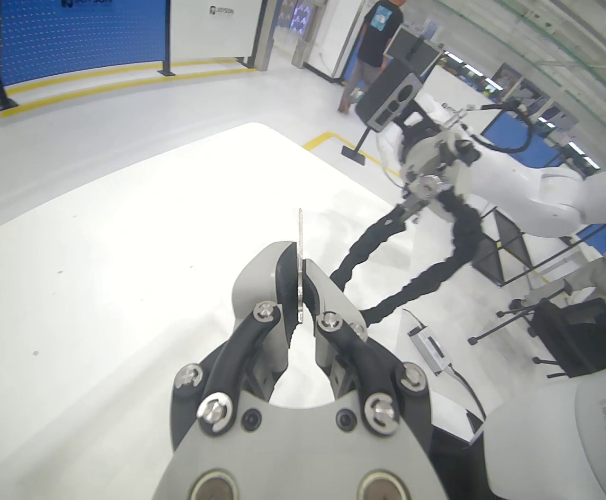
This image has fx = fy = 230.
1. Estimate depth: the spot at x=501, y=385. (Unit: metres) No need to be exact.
1.39
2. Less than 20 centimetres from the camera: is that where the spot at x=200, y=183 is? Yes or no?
no
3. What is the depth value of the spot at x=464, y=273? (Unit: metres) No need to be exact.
1.93
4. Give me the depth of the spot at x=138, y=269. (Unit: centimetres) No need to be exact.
32
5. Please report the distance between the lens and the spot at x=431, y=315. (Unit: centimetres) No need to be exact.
153
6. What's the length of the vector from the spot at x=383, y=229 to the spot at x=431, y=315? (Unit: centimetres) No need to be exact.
158
